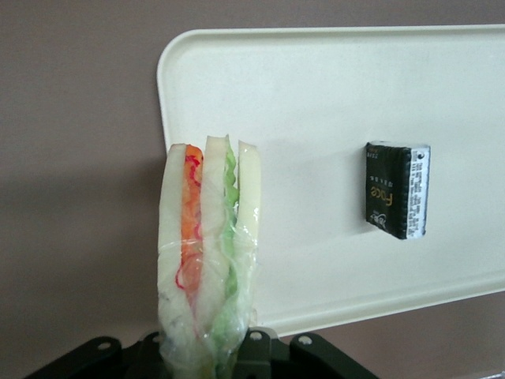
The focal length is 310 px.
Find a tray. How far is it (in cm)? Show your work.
Location: (331, 95)
Opposite edges: (330, 28), (335, 325)
Size in pixels = √((335 − 330)² + (325 − 28)²) = 297 px
True size ≈ 27.1 cm
Depth = focal length × true size ÷ size in pixels = 310 × 27.1 ÷ 297 = 28.3 cm
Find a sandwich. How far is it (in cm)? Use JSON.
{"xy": [207, 260], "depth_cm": 11.6}
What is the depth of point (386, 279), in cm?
31.2
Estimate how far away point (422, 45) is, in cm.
26.7
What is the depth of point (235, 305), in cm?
11.2
